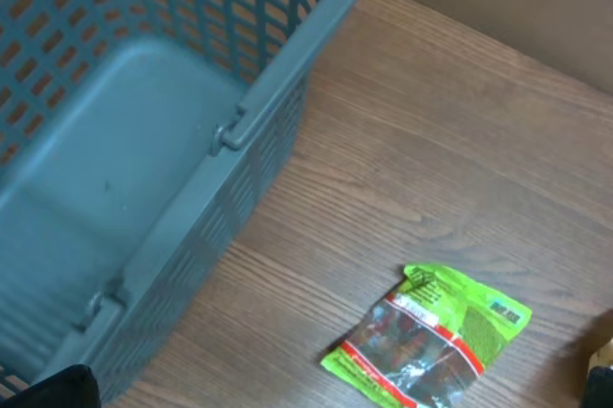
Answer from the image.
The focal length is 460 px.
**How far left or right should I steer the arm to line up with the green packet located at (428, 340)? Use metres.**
0.093 metres right

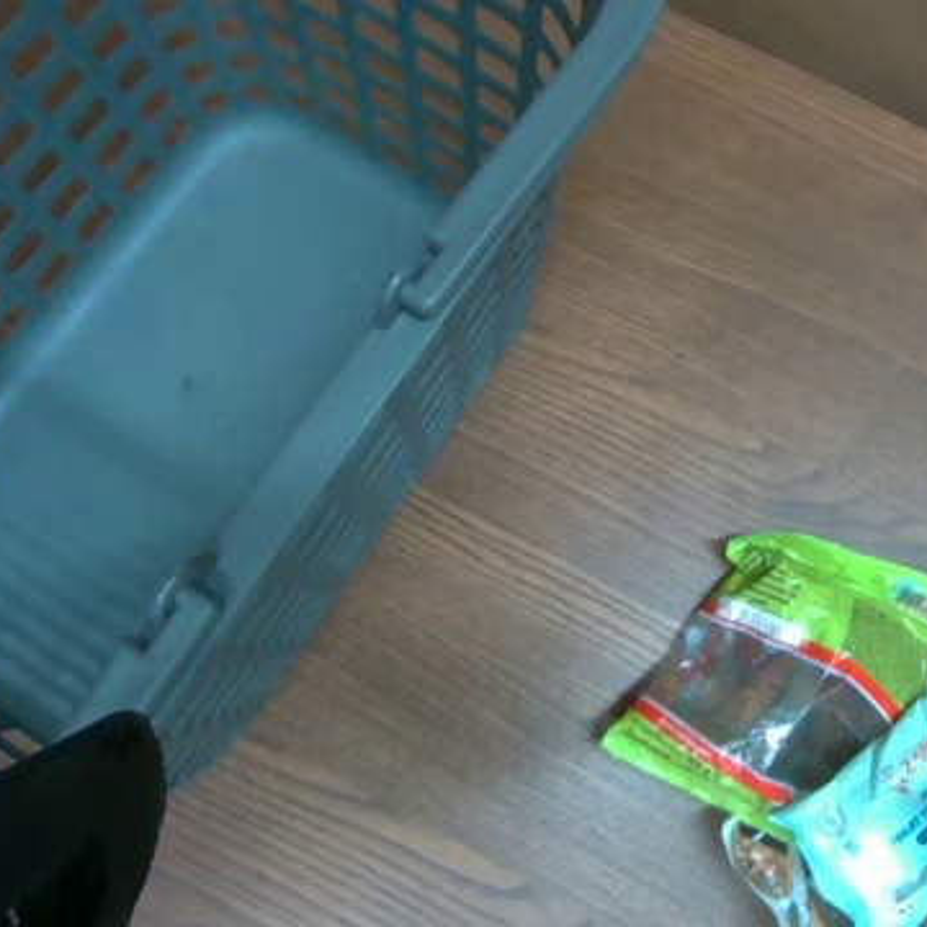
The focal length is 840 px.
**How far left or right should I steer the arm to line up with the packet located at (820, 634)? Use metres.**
0.119 metres right

